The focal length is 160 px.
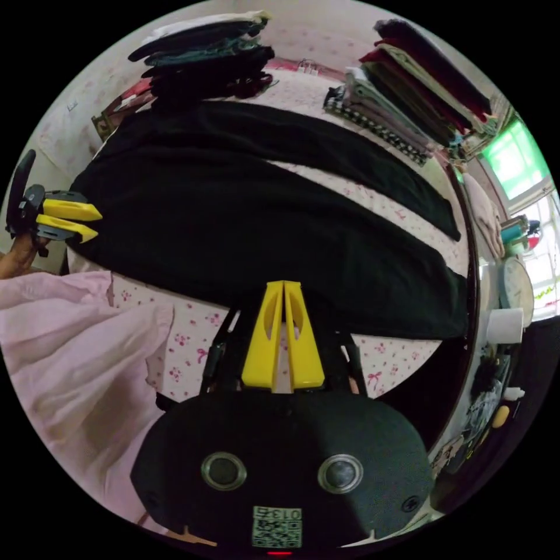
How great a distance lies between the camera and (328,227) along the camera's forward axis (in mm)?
284

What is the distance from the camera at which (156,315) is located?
24.1 cm

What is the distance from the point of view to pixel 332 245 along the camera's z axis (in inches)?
11.06

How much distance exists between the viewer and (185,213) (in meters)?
0.25

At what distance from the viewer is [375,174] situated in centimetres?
33.9

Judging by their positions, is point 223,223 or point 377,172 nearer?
point 223,223

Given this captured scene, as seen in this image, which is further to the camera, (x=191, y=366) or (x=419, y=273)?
(x=419, y=273)

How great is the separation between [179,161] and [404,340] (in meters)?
0.64

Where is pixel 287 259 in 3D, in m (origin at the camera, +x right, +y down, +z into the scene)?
(0.015, -0.041, 0.267)

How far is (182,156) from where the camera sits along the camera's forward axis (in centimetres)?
25.7

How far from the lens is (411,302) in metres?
0.30

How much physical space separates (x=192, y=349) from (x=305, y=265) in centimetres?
23.8

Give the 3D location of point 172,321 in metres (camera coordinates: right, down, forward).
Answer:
(-0.182, 0.063, 0.244)

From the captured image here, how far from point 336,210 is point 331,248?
0.08 m

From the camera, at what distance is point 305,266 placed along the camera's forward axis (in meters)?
0.27

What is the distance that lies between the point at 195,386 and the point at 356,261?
1.206 ft

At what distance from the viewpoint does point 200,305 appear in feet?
0.83

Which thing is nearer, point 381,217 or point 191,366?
point 191,366

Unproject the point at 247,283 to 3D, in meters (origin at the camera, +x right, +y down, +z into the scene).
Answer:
(-0.049, -0.003, 0.255)

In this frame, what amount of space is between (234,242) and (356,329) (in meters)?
0.27

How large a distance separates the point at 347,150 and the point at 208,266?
1.506ft
